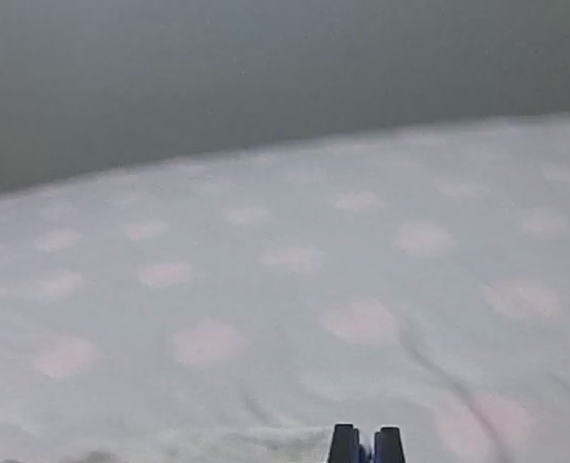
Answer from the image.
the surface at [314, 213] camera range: 83.1 cm
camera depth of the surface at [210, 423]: 46.0 cm
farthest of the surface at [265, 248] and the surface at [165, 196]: The surface at [165, 196]
